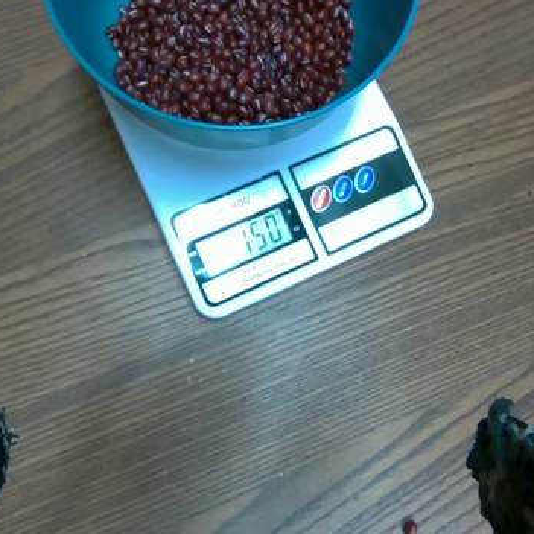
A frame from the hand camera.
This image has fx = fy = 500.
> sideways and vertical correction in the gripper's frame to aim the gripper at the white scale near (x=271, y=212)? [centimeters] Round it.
1 centimeter right / 3 centimeters down
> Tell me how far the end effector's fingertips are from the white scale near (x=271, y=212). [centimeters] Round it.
20 centimeters
